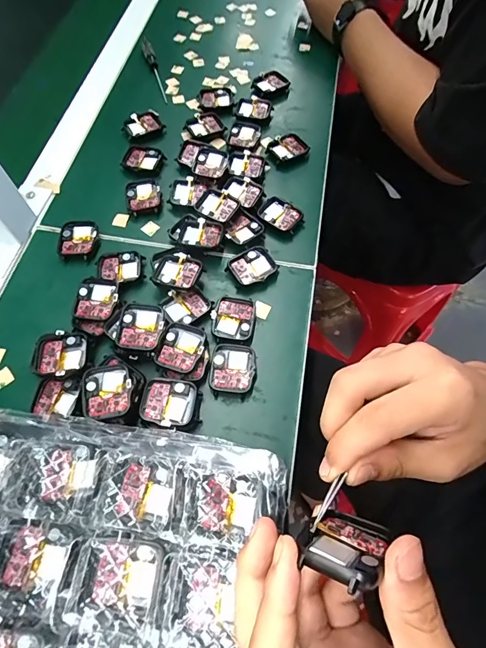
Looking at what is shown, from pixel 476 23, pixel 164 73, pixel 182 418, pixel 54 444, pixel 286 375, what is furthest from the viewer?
pixel 164 73

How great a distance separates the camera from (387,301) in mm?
760

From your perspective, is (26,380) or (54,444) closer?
(54,444)

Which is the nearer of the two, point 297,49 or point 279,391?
point 279,391

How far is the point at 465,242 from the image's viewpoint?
600 mm

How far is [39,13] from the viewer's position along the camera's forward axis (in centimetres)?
157.7

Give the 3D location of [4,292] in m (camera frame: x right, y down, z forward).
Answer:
(-0.233, -0.031, 0.370)

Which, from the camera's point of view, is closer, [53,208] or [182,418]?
[182,418]

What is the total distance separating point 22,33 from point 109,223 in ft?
5.896

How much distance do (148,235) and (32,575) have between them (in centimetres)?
30.1

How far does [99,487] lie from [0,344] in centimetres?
18.7

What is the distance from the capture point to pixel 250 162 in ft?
1.445

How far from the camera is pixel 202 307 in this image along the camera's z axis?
0.356 meters

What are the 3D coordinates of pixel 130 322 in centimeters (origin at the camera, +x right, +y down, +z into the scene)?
(-9.7, -0.1, 32.6)

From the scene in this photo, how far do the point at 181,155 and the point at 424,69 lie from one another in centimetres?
30.3

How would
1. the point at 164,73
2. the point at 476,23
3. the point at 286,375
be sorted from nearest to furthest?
1. the point at 286,375
2. the point at 476,23
3. the point at 164,73

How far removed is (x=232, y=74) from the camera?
529mm

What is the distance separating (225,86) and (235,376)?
407mm

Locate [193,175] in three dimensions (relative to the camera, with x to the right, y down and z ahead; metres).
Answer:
(-0.055, -0.164, 0.418)

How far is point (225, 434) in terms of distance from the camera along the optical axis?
1.027ft

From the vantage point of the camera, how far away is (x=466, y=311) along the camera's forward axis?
1.287 meters

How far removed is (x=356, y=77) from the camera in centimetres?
51.6

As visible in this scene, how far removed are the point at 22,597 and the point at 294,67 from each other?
63.4 centimetres
